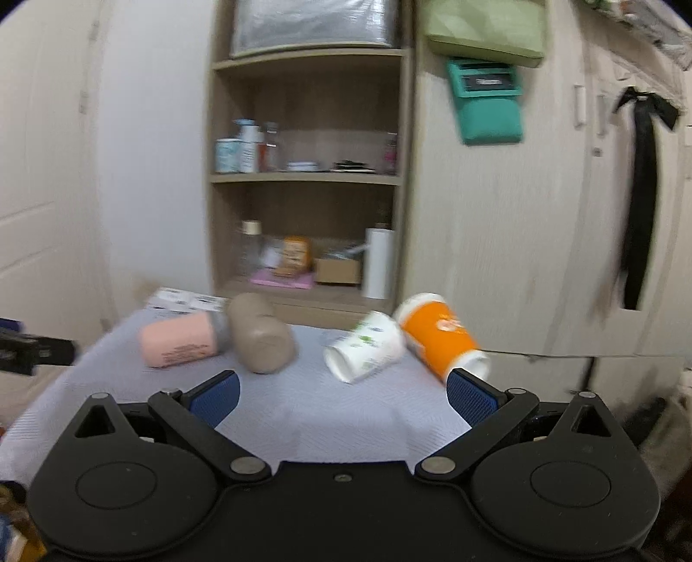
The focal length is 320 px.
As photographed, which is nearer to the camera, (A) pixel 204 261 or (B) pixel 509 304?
(B) pixel 509 304

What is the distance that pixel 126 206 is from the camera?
3.770 ft

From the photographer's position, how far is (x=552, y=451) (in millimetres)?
53

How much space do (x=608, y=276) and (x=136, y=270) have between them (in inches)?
68.85

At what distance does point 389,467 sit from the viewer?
57mm

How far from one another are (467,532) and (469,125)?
635 mm

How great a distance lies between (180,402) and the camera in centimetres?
8.7

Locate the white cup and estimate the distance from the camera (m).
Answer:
(366, 346), 0.378 m

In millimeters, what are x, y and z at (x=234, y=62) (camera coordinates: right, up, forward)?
(-262, 571, 584)

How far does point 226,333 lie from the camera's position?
16.51 inches

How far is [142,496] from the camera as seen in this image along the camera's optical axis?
0.134 feet

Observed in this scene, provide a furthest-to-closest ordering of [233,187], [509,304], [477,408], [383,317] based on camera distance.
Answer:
1. [233,187]
2. [509,304]
3. [383,317]
4. [477,408]

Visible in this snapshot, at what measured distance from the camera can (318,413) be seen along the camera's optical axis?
1.101 ft

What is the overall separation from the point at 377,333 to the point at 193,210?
1.040 m

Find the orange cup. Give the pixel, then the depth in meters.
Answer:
[441,342], 0.387 meters

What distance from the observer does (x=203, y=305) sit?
3.359ft

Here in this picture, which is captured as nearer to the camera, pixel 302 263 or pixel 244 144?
pixel 244 144

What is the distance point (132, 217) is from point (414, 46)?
127.5cm

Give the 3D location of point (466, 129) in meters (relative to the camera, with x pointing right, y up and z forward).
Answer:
(0.235, 0.324, 0.516)
